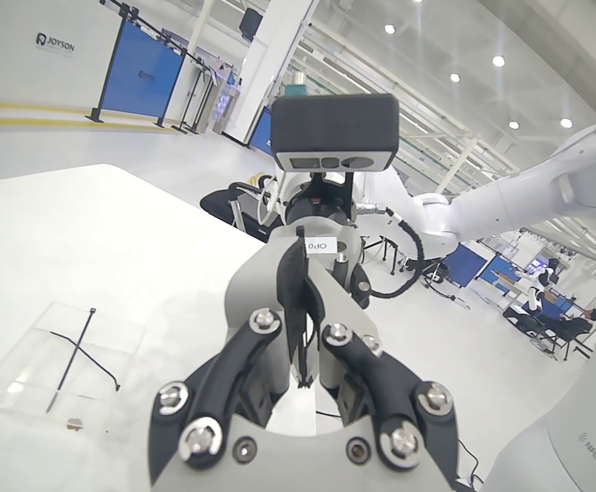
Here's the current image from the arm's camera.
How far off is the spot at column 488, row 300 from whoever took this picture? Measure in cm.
About 476.8 cm.
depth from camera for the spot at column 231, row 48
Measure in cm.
Its depth is about 596.0 cm.
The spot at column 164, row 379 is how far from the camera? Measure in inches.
Around 11.3 in.
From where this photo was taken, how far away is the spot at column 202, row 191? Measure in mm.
Around 2611 mm.
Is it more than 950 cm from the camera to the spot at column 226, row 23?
No.
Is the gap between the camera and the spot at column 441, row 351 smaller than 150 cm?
No.
